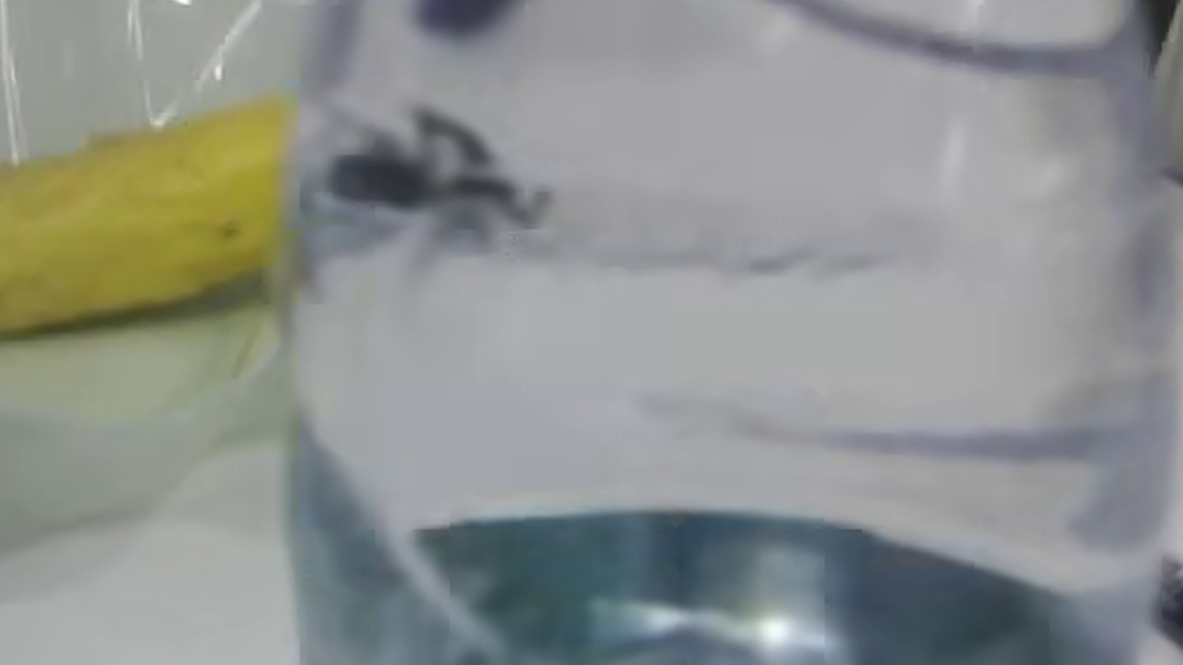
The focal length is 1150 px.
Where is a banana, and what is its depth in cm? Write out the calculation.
Location: (130, 223)
Endpoints: (90, 145), (128, 312)
Size in the image = √((128 − 90)² + (312 − 145)²) = 171 px
Real size ≈ 3.9 cm
Distance from the camera = focal length × real size ÷ size in the image = 1150 × 3.9 ÷ 171 = 26.2 cm
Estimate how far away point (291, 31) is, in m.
0.34
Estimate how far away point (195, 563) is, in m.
0.19
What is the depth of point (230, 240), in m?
0.27
